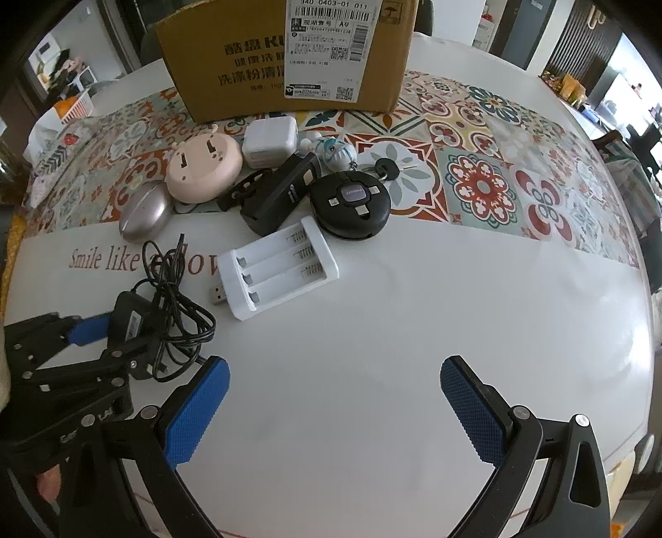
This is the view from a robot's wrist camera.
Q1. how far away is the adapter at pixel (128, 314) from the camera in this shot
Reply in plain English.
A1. It's roughly 5.2 inches from the lens.

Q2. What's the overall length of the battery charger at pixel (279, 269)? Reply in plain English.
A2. About 2.9 inches.

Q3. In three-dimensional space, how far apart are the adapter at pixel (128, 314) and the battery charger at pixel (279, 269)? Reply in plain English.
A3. About 4.6 inches apart.

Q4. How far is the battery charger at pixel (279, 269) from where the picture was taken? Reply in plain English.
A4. The depth is 6.8 inches.

